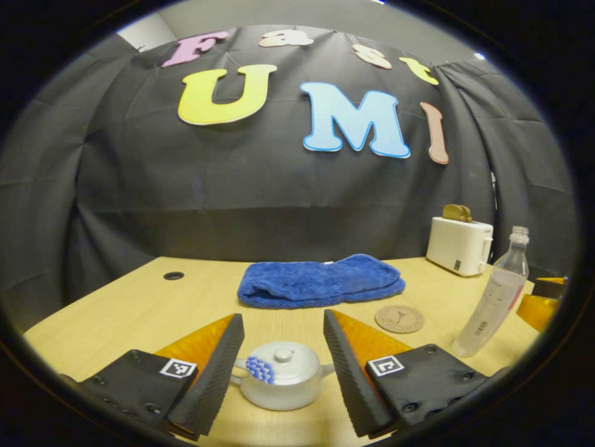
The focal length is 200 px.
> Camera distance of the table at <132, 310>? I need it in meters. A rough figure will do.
0.24m.
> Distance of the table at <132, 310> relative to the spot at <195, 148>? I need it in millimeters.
545mm.
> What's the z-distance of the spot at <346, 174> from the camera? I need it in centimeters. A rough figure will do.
60cm.
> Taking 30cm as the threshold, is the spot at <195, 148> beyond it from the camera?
Yes.
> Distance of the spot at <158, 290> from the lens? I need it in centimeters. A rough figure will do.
35cm.
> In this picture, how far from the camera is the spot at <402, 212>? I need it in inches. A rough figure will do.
25in.
